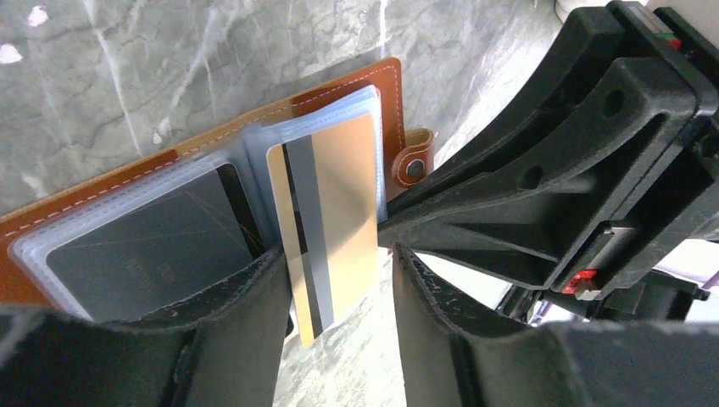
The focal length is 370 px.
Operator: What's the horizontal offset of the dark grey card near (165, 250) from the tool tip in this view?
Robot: left by 54 mm
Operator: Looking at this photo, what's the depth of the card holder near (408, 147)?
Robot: roughly 180 mm
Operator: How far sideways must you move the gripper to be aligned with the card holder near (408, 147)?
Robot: right by 30 mm
